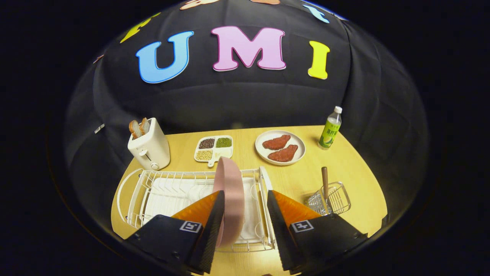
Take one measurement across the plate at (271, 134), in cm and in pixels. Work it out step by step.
Real size ~ 20.1 cm
Edges: (255, 147), (305, 147)
Apparent size = 305 - 255 = 50 px
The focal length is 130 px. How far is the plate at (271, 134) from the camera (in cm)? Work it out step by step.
Distance = focal length * real size / apparent size = 130 * 20.1 / 50 = 52.3 cm
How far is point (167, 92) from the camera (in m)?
0.464
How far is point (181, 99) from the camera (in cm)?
50.7
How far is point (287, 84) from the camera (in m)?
0.545
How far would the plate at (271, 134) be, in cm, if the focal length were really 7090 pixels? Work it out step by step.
Distance = focal length * real size / apparent size = 7090 * 20.1 / 50 = 2850.2 cm
